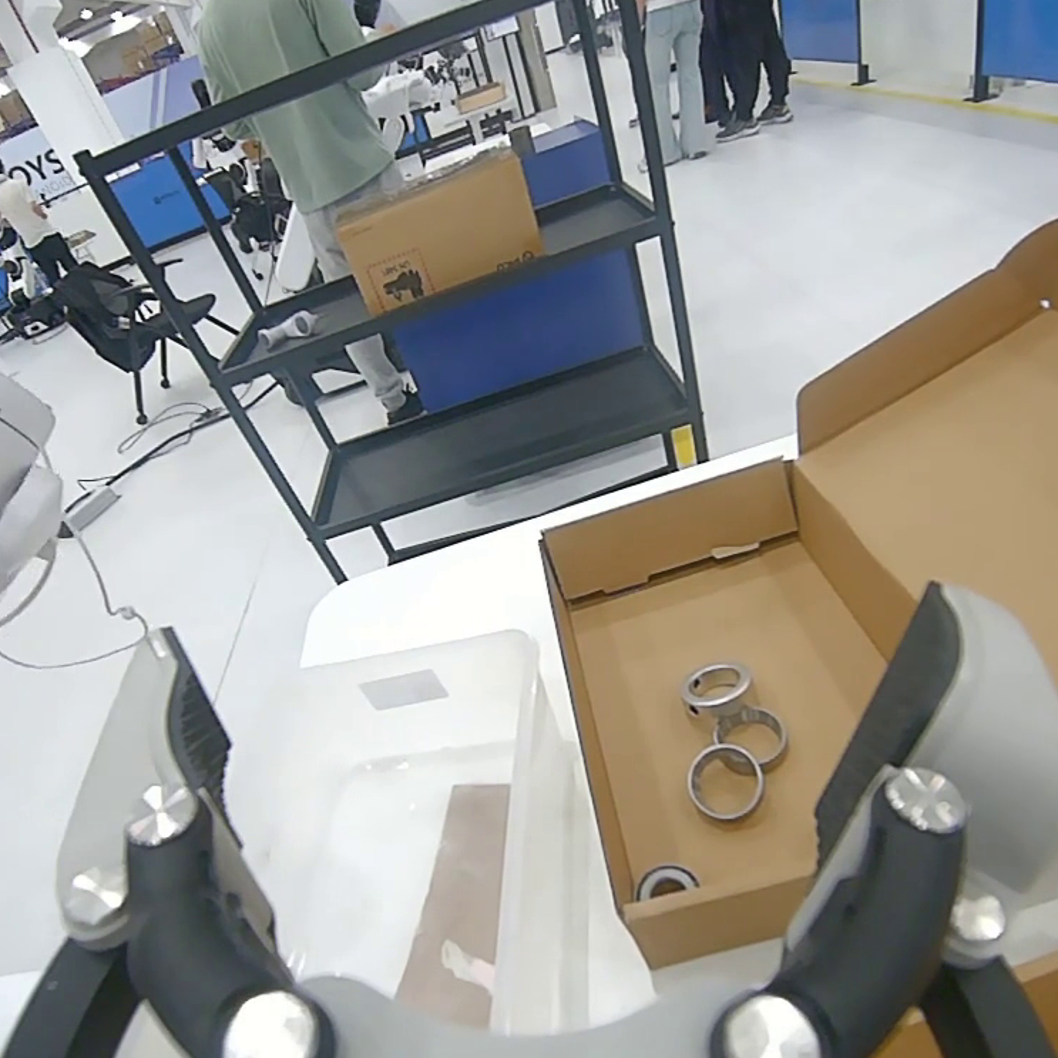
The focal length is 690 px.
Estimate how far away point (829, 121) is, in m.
4.208
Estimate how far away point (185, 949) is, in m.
0.069
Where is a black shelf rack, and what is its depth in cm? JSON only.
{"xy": [620, 399], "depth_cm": 147.3}
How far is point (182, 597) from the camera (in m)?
2.229
